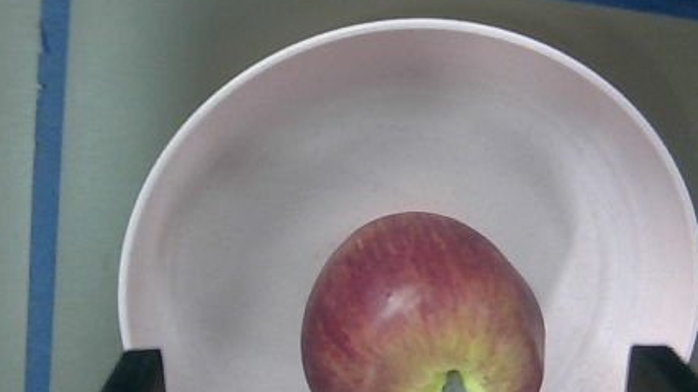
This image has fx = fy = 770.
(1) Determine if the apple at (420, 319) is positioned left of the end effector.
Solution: No.
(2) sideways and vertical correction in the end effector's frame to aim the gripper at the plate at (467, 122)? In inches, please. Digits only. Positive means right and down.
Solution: [1.2, -1.5]
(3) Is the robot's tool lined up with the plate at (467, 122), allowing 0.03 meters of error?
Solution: No.
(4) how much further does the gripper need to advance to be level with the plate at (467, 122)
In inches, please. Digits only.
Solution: 4.5
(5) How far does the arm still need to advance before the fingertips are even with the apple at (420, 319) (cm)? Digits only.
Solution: 5.1
